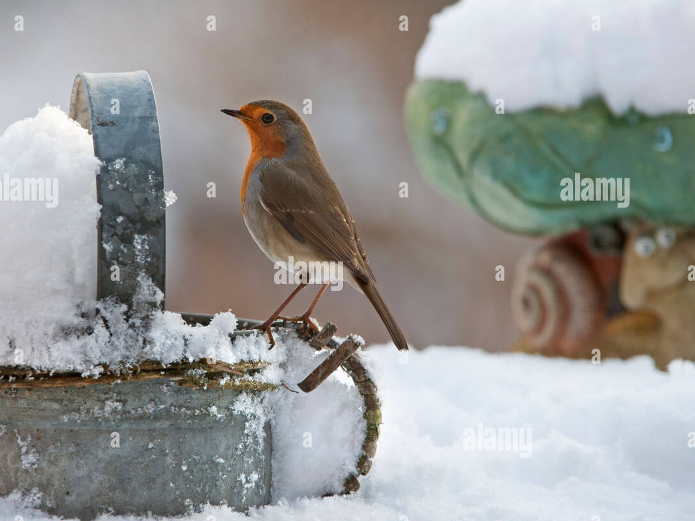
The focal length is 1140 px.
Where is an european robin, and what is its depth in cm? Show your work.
Position in the image: (300, 209)
Endpoints: (249, 104), (400, 348)
Size in pixels = √((400 − 249)² + (348 − 104)²) = 287 px
True size ≈ 13.9 cm
Distance = focal length × true size ÷ size in pixels = 1140 × 13.9 ÷ 287 = 55.2 cm
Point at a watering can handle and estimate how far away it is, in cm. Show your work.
Position in the image: (125, 182)
Endpoints: (113, 72), (140, 312)
Size in pixels = √((140 − 113)² + (312 − 72)²) = 242 px
True size ≈ 9.4 cm
Distance = focal length × true size ÷ size in pixels = 1140 × 9.4 ÷ 242 = 44.3 cm
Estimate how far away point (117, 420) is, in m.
0.45
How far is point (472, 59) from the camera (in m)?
0.81
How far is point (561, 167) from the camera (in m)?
0.79
